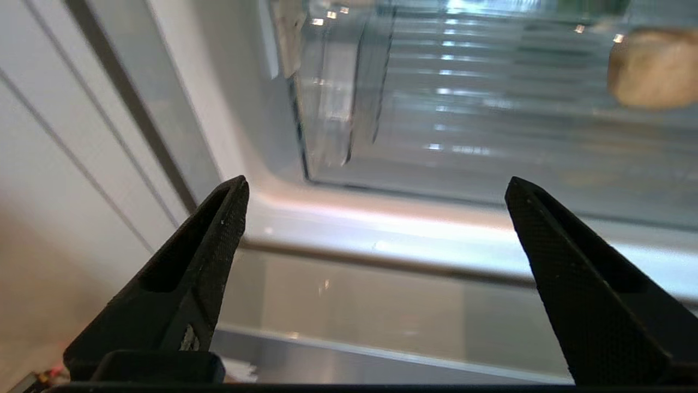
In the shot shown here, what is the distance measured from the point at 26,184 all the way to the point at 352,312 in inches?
11.55

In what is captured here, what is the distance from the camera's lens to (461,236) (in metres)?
0.227

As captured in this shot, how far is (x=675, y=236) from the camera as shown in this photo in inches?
8.32

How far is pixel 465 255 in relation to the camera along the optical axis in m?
0.237

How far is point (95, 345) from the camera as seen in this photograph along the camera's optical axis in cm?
6.2

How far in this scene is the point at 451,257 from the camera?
0.240 m

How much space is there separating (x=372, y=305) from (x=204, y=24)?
189mm

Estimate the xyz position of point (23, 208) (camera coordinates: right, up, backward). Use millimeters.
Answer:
(-307, -13, -331)

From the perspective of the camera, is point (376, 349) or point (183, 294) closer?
point (183, 294)

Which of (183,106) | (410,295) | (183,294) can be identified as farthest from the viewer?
(410,295)

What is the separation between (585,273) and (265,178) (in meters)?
0.178

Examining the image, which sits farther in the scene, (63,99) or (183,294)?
(63,99)

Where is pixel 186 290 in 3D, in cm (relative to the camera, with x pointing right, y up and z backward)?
(-3.5, -2.1, -7.6)

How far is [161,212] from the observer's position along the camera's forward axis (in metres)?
0.297

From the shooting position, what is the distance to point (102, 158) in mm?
252

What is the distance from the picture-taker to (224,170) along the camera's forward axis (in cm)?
21.2

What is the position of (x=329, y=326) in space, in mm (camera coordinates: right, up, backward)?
(-13, -85, -229)

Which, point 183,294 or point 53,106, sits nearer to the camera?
point 183,294

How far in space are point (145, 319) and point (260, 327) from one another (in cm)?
17.1

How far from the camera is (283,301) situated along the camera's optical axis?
0.238 m

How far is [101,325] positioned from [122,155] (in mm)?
217

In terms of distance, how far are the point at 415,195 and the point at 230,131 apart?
118 mm

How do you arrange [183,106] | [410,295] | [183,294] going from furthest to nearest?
[410,295]
[183,106]
[183,294]
